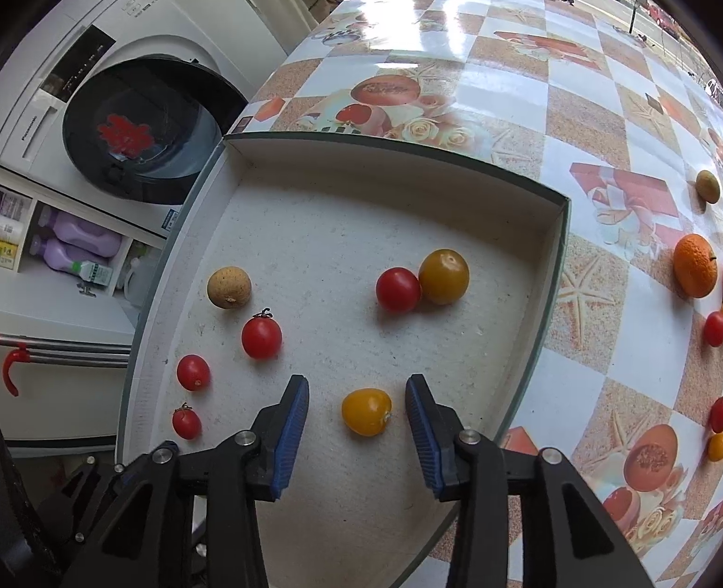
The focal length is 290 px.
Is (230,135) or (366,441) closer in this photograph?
(366,441)

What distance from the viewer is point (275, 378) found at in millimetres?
146

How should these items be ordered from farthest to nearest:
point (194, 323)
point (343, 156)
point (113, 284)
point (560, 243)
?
1. point (113, 284)
2. point (194, 323)
3. point (343, 156)
4. point (560, 243)

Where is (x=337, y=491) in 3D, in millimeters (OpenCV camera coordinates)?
(-12, 101, 122)

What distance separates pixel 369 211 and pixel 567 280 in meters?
0.110

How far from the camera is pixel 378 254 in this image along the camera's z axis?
14.5cm

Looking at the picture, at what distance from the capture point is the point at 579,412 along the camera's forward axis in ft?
0.332

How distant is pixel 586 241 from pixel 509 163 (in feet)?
0.200

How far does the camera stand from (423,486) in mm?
113

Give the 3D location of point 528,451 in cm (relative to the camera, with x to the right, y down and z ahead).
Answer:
(8.1, 7.4, 10.5)

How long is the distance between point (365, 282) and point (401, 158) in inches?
2.52

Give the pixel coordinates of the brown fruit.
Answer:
(228, 287)

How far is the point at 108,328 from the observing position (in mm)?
489

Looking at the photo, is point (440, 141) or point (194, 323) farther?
point (194, 323)

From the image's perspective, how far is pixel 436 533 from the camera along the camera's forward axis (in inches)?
3.18

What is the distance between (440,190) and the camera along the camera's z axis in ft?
0.442

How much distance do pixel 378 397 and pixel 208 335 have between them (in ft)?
0.394

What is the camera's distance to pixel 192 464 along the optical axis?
0.211 feet

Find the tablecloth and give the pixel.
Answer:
(592, 47)
